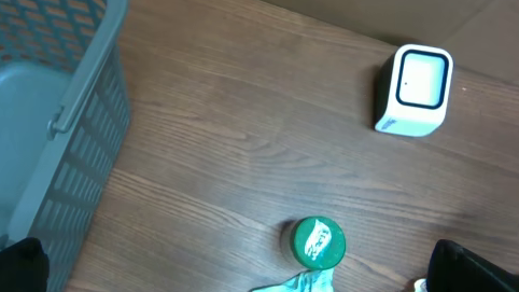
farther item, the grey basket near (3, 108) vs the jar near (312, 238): The grey basket.
